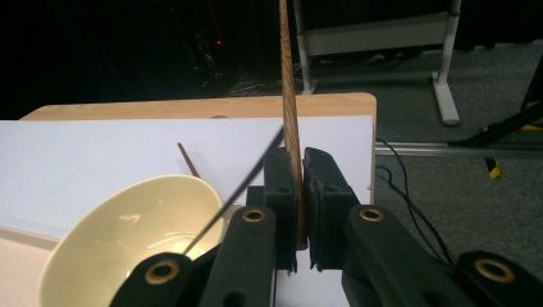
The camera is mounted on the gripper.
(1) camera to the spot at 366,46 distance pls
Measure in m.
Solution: 1.551
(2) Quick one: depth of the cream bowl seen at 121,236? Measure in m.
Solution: 0.227
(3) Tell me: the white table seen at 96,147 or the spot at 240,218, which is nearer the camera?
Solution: spot at 240,218
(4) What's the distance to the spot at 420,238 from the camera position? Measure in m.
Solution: 0.918
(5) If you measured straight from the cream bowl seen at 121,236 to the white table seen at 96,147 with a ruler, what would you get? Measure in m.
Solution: 0.264
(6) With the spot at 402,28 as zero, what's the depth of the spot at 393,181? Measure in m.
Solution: -0.321
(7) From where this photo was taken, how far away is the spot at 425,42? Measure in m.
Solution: 1.465
